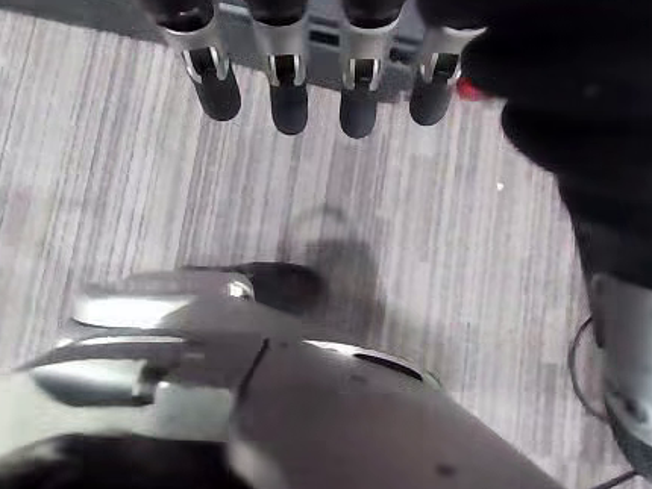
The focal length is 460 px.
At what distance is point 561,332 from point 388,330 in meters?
0.249

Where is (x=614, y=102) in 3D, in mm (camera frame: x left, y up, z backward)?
(-40, 20, -62)

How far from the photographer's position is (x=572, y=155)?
2.81 inches

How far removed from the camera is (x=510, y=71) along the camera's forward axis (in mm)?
69

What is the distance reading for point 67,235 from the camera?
58.5 cm

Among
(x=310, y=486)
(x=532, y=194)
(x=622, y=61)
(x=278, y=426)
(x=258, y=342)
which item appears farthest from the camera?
(x=532, y=194)

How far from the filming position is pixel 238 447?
14.4 cm

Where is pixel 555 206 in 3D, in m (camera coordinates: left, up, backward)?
(-0.334, 0.055, -0.657)

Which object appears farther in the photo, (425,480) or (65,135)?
(65,135)

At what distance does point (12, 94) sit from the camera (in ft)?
1.934

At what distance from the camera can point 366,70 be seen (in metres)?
0.153

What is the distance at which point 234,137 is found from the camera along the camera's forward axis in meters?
0.619

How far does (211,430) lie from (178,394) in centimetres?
2.1

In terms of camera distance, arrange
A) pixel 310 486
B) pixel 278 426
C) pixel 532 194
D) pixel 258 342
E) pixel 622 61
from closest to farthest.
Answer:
pixel 622 61
pixel 310 486
pixel 278 426
pixel 258 342
pixel 532 194

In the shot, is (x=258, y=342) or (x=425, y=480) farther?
(x=258, y=342)

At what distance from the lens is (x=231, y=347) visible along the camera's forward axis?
0.717 feet

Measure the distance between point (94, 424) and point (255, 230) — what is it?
1.510 ft

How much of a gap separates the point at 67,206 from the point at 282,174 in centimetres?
27.2

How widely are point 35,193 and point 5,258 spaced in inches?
3.41

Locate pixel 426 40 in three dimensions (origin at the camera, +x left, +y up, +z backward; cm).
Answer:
(-3.0, 6.1, -13.5)

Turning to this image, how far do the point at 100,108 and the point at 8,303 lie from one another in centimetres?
26.6

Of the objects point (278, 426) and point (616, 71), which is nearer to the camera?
point (616, 71)

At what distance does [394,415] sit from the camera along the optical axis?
165 millimetres
